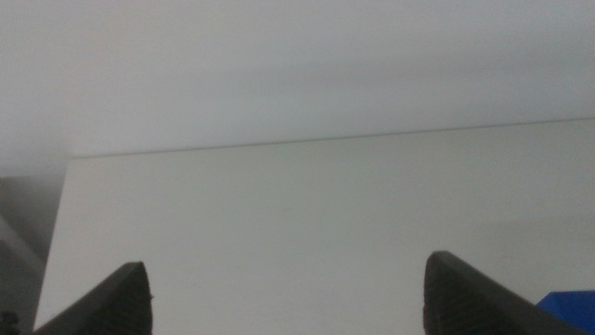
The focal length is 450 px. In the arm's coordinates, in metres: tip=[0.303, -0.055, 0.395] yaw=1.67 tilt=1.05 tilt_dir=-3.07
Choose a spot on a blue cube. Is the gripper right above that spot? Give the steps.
Blue cube: pixel (570, 305)
Where the gripper would land: below the picture
Offset right in the picture ≈ 0.241 m
Offset up in the picture ≈ 0.094 m
Picture right, in the arm's axes = (cos(yaw), sin(yaw)) = (cos(1.67), sin(1.67)) = (-0.099, 0.995)
Picture up, in the arm's axes = (-sin(yaw), cos(yaw)) = (-0.995, -0.099)
Move = offset right × picture right + offset up × picture up = 0.241 × (-0.099, 0.995) + 0.094 × (-0.995, -0.099) = (-0.117, 0.230) m
New position = tip + move = (0.303, -0.055) + (-0.117, 0.230) = (0.186, 0.175) m
Length of the move = √((-0.117)² + 0.230²) = 0.258 m
Lined up (within 0.02 m)? 0.258 ≥ 0.02, so no
